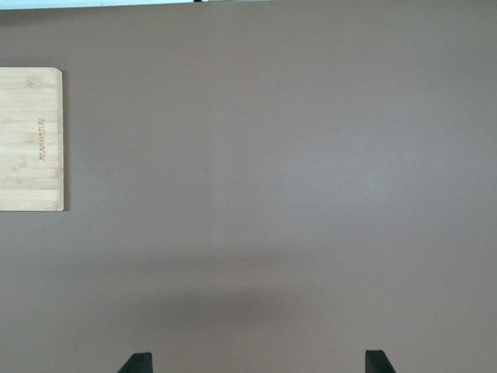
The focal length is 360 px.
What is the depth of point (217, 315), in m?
0.62
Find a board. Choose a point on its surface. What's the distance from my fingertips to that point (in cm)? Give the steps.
Where the fingertips would meet: at (259, 356), depth ≈ 16.4 cm
Board: at (23, 116), depth ≈ 60.0 cm
Ahead = object depth - fingertip depth = 60.0 - 16.4 = 43.6 cm
Right of the fingertips ≈ -42.6 cm
Down from the fingertips ≈ -24.3 cm
Straight-line distance = √(ahead² + right² + down²) = √(43.6² + (-42.6)² + (-24.3)²) = 65.6 cm
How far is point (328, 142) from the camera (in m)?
0.60
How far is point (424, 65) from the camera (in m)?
0.59
